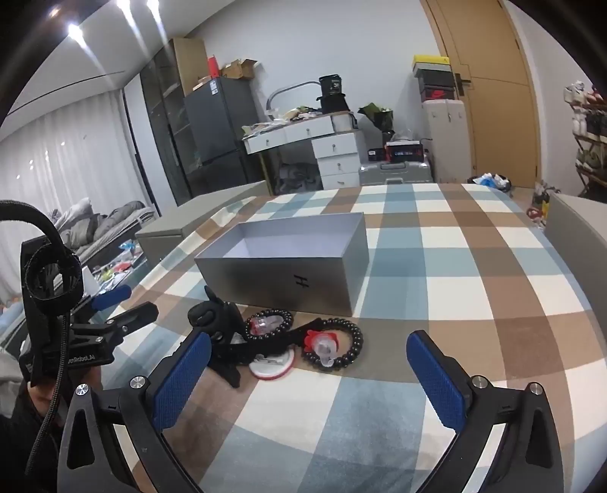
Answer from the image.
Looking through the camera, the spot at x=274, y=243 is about 32.0 cm away.
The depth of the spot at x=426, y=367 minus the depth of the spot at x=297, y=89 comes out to -165.8 cm.
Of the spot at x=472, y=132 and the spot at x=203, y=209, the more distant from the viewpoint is the spot at x=472, y=132.
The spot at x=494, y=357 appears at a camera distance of 13.9 cm.
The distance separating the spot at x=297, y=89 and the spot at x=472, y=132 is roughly 162.2 cm.
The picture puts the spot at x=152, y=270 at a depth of 35.9 cm.
